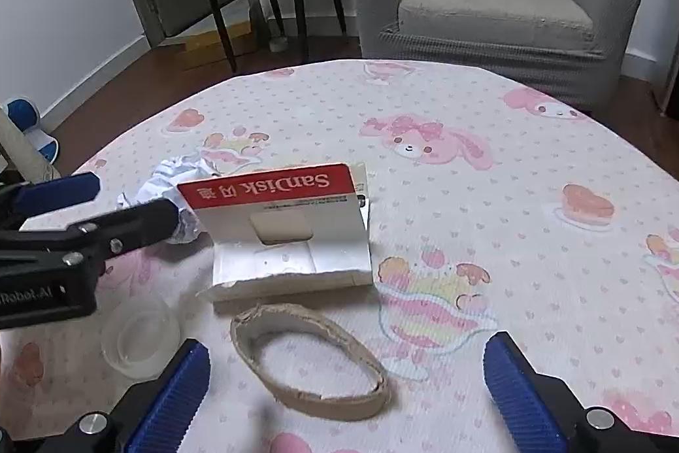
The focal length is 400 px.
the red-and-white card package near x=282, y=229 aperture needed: 5.2 cm
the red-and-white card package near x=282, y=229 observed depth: 18.2 cm
